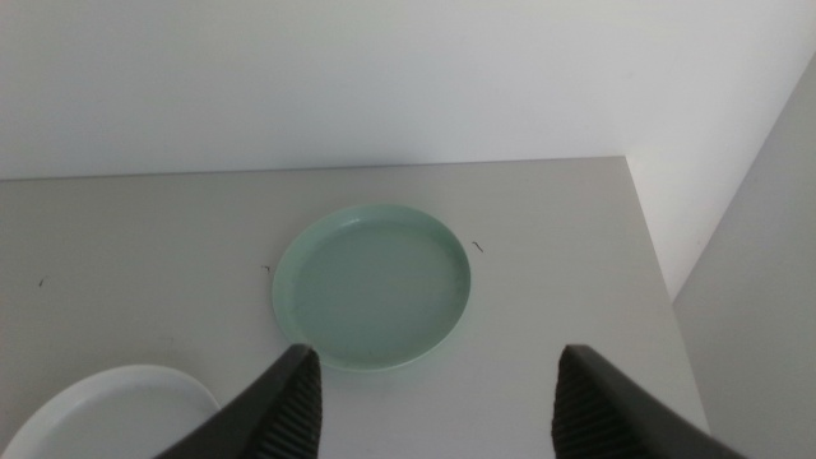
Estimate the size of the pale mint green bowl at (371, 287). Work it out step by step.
True size ~ 18.4 cm
Edges: (272, 287), (469, 287)
Size in the image = 469 - 272 = 197 px
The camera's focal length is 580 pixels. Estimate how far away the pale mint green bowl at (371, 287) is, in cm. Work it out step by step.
Distance from the camera = focal length * true size / size in the image = 580 * 18.4 / 197 = 54.2 cm
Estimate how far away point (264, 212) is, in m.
0.620
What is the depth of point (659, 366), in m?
0.481
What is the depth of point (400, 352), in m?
0.504
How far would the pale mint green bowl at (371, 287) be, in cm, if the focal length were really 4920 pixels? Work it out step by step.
Distance from the camera = focal length * true size / size in the image = 4920 * 18.4 / 197 = 459.5 cm
